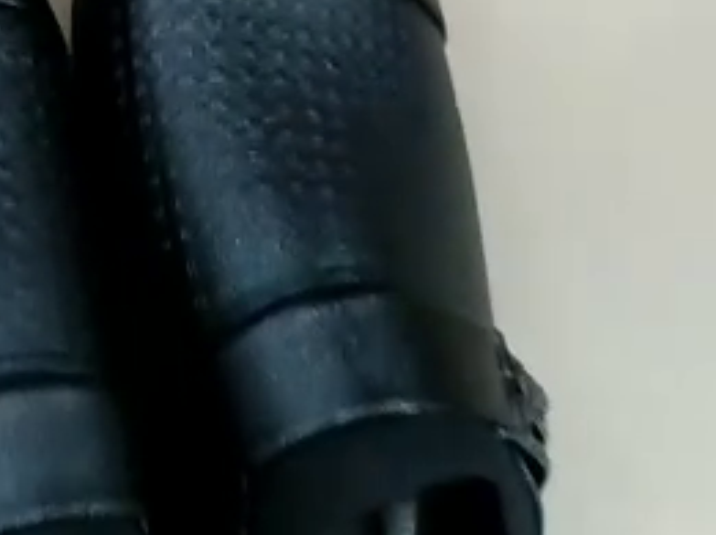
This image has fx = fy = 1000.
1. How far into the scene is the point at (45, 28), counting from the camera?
I'd estimate 182 millimetres.
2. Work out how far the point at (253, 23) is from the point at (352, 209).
About 41 millimetres apart.
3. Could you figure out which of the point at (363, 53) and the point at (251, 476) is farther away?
My answer is the point at (363, 53).
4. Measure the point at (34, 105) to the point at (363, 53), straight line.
It's about 65 millimetres.
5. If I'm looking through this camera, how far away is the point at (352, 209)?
Somewhere near 179 millimetres.
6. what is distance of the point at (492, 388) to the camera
Approximately 171 millimetres.
